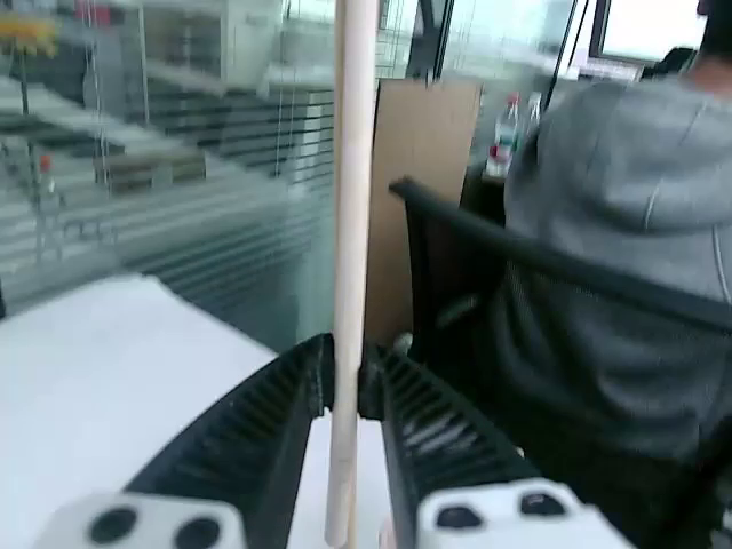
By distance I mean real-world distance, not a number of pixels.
The Euclidean distance from the spot at x=459, y=422 to the spot at x=709, y=184 measures 616 millimetres.
The spot at x=213, y=464 is at a depth of 87 millimetres.
From the viewpoint of this photo, the spot at x=317, y=326 is 1197 millimetres away.
Out of the spot at x=459, y=422 and the spot at x=709, y=184, the one further from the camera is the spot at x=709, y=184.
